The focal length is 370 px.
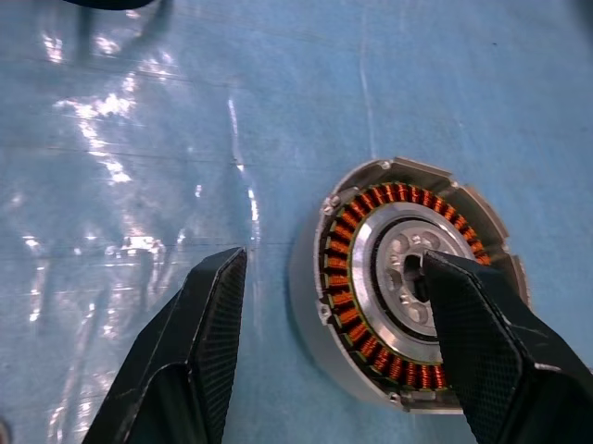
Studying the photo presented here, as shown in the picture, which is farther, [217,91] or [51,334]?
[217,91]

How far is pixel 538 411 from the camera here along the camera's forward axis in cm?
6.2

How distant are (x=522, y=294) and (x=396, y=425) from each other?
7.1 cm

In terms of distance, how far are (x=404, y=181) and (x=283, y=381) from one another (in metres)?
0.092

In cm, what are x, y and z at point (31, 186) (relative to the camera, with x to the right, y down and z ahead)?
(-8.9, -1.4, 12.6)

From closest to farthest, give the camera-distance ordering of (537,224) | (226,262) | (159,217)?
(226,262), (159,217), (537,224)

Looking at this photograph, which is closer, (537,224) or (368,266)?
(368,266)

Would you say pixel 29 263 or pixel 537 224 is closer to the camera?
pixel 29 263

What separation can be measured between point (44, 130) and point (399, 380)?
0.151 meters

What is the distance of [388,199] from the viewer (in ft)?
0.472

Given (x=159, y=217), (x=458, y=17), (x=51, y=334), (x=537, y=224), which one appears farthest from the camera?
(x=458, y=17)

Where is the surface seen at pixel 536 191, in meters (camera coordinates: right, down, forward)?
(0.156, -0.022, 0.233)

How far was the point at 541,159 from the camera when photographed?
9.74 inches

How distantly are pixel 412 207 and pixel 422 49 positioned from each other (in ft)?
0.480

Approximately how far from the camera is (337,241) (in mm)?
128

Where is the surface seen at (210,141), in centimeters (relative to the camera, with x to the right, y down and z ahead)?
(-3.4, -3.6, 15.8)

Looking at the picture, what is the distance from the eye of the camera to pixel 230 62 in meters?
0.175

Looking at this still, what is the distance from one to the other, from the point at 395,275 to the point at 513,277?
0.187 ft

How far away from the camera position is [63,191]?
0.129 metres

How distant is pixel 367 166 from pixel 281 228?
43mm

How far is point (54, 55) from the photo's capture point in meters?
0.143

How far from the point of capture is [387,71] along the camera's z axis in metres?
0.216

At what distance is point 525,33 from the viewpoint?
30.8cm
